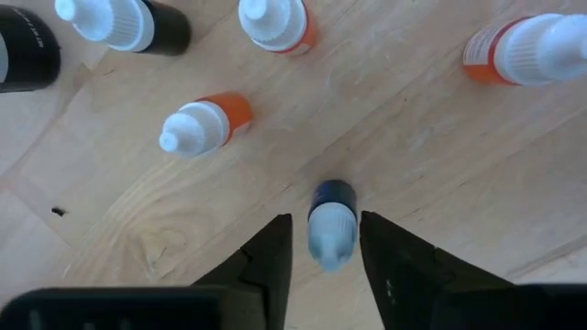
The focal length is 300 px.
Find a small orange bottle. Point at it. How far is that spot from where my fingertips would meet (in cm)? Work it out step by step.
Where the fingertips would meet: at (323, 219), depth ≈ 11.0 cm
Small orange bottle: at (213, 119), depth ≈ 9.8 cm
Forward = object depth − fingertip depth = 9.8 − 11.0 = -1.2 cm
Right of the fingertips ≈ -3.8 cm
Down from the fingertips ≈ -3.5 cm
Straight-line distance = √(forward² + right² + down²) = √((-1.2)² + (-3.8)² + (-3.5)²) = 5.3 cm
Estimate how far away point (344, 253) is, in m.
0.09
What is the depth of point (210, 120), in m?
0.10
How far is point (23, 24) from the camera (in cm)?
12.0
